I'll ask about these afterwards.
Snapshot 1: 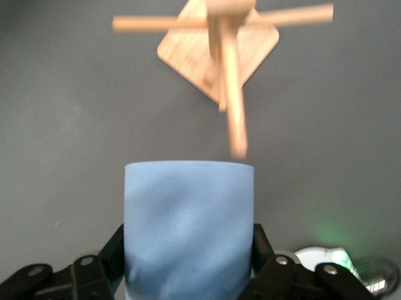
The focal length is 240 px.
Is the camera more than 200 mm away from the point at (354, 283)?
No.

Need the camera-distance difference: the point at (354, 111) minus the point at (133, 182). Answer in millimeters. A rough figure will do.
354 mm.

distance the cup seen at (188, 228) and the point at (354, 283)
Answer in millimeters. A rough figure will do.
68 mm.

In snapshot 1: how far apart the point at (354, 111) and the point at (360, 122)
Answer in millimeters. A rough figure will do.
26 mm.

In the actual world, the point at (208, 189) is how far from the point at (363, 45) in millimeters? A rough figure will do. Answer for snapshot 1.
481 mm.

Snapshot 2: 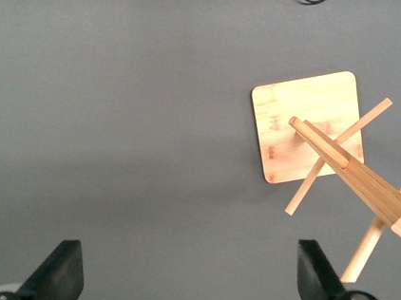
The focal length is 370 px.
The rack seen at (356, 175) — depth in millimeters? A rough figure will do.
337 mm.

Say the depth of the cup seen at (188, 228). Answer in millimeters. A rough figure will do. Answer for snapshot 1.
100 mm.

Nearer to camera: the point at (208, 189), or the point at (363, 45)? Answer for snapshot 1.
The point at (208, 189).

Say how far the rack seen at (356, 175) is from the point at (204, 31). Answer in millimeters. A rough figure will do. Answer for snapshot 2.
329 mm.

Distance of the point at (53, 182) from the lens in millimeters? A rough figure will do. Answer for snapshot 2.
626 mm.

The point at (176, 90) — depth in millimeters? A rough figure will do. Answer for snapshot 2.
579 mm.

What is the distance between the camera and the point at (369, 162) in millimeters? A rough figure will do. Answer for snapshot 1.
498 mm.

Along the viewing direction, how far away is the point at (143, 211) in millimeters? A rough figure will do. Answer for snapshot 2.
634 mm.

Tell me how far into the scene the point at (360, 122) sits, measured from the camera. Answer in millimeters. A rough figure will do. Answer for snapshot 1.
472 mm.

